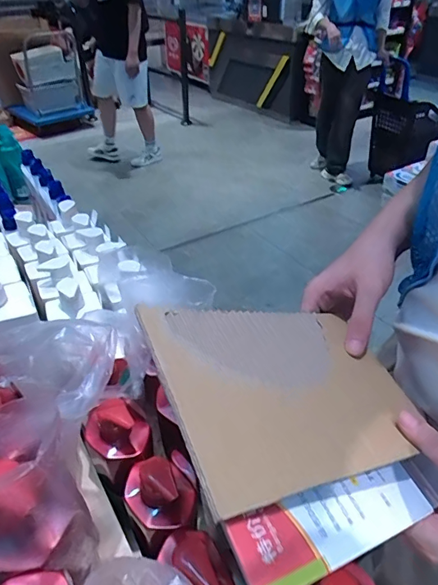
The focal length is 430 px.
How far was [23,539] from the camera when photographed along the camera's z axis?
0.282m

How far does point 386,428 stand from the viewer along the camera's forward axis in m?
0.348

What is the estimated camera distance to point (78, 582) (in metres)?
0.313

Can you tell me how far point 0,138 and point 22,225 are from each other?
2.494 feet

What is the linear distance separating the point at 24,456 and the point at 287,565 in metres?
0.211

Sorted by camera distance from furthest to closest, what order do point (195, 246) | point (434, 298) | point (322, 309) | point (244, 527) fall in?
point (195, 246), point (322, 309), point (434, 298), point (244, 527)

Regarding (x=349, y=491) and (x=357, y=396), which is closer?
(x=349, y=491)

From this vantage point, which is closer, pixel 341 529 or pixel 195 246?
pixel 341 529

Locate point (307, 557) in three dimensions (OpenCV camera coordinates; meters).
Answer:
(0.051, 0.152, 0.249)

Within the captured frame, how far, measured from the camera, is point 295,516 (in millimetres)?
268

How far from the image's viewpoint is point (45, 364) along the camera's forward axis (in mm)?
385

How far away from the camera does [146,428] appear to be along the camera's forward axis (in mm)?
498

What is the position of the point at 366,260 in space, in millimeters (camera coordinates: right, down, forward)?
(147, -32, 433)

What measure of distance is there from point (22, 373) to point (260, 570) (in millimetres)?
267

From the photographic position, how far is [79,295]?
67.1cm

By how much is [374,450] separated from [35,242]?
2.162 feet

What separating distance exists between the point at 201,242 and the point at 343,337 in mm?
2237

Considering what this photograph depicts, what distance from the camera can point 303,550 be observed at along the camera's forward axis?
251 mm

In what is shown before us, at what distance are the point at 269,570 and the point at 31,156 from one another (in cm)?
123.9

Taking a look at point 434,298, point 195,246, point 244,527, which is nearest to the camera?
point 244,527

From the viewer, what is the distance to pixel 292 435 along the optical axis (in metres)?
0.295

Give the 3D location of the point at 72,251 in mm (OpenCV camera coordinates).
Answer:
(-279, -79, 827)
